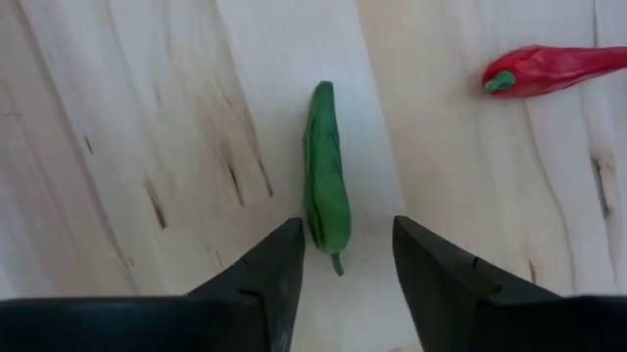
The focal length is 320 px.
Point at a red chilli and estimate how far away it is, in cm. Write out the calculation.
Pixel: (554, 66)
Opposite edges: (553, 47), (553, 91)
Size in pixels = 91 - 47 = 44 px
Actual size ≈ 1.5 cm
Distance = focal length * actual size / size in pixels = 320 * 1.5 / 44 = 10.9 cm
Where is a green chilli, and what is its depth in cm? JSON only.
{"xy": [328, 199], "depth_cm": 9.7}
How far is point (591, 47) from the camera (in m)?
0.116
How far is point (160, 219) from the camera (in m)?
0.102
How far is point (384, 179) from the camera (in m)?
0.111
